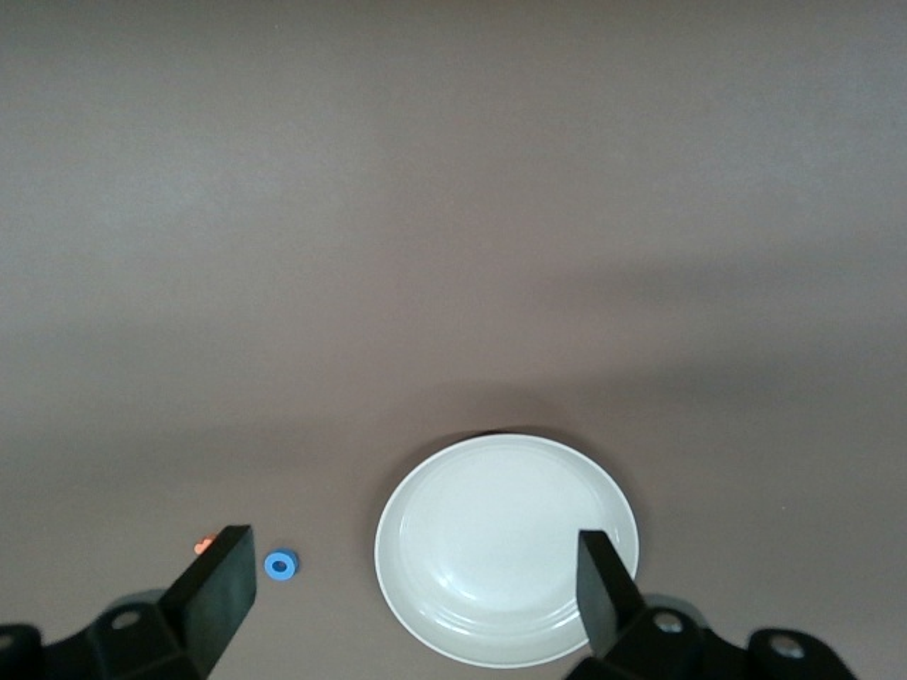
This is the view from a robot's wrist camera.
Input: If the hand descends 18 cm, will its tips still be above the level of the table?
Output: yes
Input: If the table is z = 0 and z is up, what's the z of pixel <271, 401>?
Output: 0.0 cm
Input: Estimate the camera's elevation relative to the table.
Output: 39.0 cm
